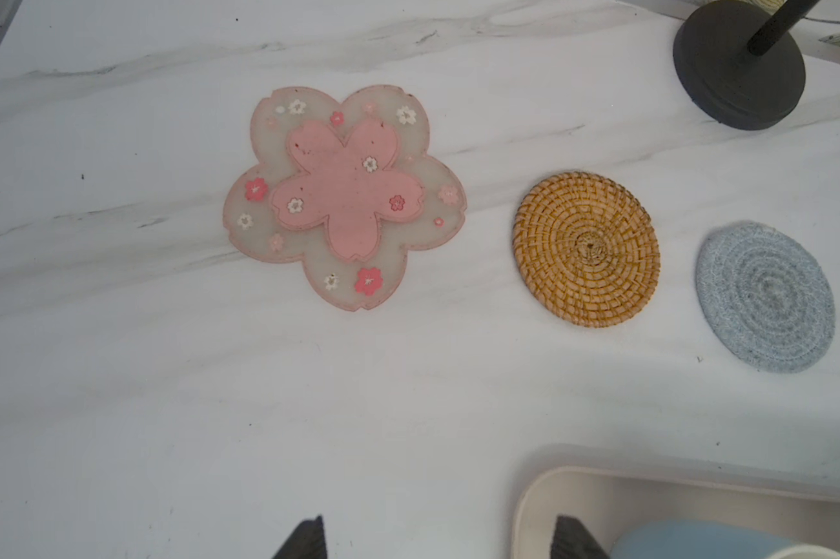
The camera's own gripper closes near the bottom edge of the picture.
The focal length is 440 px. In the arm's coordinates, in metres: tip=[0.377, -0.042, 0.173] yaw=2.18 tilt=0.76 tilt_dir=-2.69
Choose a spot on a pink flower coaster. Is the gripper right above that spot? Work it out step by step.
Pink flower coaster: pixel (346, 198)
Going straight down, the gripper lands at: (394, 479)
Error right in the image ~ -0.036 m
Error up in the image ~ 0.164 m
Image right, in the arm's axes = (cos(yaw), sin(yaw)) = (cos(2.18), sin(2.18)) = (-0.572, 0.820)
Image up, in the arm's axes = (-sin(yaw), cos(yaw)) = (-0.820, -0.572)
Move = error right * image right + error up * image up = -0.036 * (-0.572, 0.820) + 0.164 * (-0.820, -0.572) = (-0.114, -0.123) m
Goal = tip + move = (0.377, -0.042) + (-0.114, -0.123) = (0.263, -0.165) m
Distance to move = sqrt((-0.114)**2 + (-0.123)**2) = 0.168 m
Lined up (within 0.02 m)? 0.168 >= 0.02, so no
